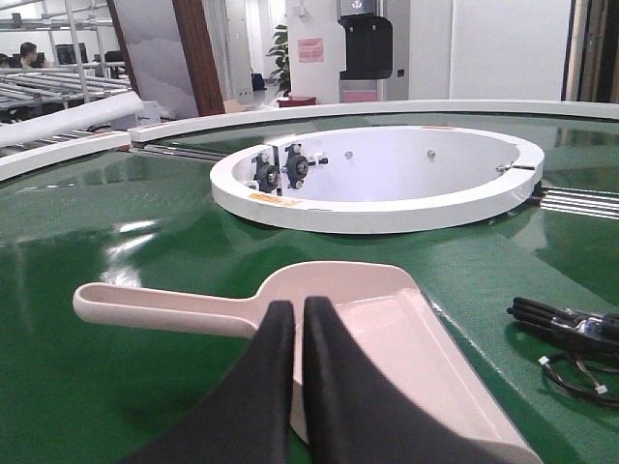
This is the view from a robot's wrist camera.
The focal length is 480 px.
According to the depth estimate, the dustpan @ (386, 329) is 0.42 m from the camera.
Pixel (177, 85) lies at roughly 2.11 m from the camera.
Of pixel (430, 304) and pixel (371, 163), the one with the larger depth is pixel (371, 163).
